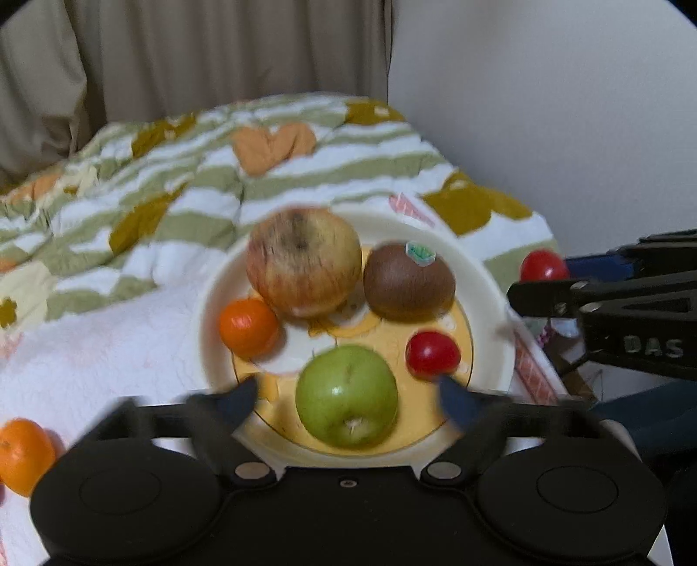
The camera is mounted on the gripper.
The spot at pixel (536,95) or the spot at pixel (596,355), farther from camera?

I'd go with the spot at pixel (536,95).

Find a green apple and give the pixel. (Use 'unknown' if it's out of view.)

(347,402)

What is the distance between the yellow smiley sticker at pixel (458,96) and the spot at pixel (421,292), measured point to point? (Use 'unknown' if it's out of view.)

unknown

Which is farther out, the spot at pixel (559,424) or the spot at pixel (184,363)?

The spot at pixel (184,363) lies farther out.

